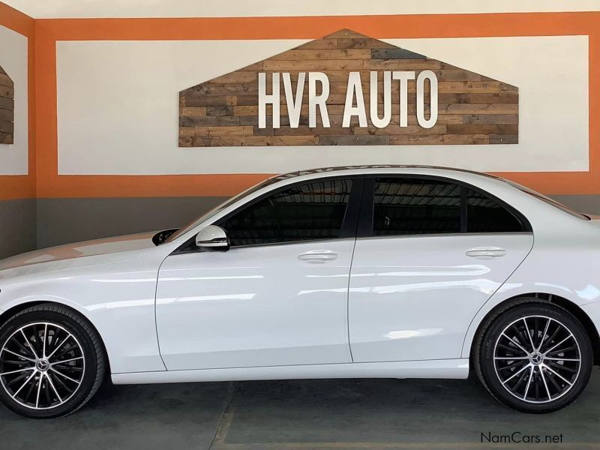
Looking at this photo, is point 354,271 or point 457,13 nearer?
point 354,271

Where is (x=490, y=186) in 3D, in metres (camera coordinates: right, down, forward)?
(1.22, -0.25, 4.43)

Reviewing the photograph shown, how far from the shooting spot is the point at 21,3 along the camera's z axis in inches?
312

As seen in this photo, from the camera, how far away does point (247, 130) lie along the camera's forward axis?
7867 millimetres

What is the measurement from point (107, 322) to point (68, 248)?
3.03ft

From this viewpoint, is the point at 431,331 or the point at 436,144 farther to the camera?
the point at 436,144

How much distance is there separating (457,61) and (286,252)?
14.5 feet

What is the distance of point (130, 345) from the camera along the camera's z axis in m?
4.22

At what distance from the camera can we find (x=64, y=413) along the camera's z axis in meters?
4.27

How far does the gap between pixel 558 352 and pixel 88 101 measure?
19.4ft

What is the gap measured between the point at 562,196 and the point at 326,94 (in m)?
2.88

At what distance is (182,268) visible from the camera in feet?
13.9

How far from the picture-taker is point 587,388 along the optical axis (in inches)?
190

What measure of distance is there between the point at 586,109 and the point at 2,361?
6.47 meters

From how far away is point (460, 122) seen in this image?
775 centimetres

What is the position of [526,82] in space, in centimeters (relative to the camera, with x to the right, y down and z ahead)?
(253, -159, 773)

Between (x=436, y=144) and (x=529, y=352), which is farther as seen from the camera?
(x=436, y=144)

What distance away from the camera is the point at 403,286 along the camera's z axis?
421 cm

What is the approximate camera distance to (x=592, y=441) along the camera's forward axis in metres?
3.90

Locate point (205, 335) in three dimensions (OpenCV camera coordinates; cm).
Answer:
(-58, 67, 421)

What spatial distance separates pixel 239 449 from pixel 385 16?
18.0ft
